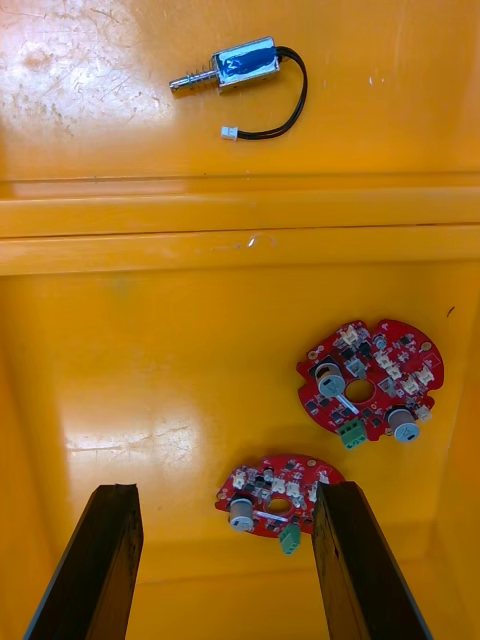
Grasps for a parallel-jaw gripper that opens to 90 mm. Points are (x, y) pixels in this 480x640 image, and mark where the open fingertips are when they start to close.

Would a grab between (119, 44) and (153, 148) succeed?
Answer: No

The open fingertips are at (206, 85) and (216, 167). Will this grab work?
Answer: No

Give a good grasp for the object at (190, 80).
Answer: [[230, 24], [243, 112]]

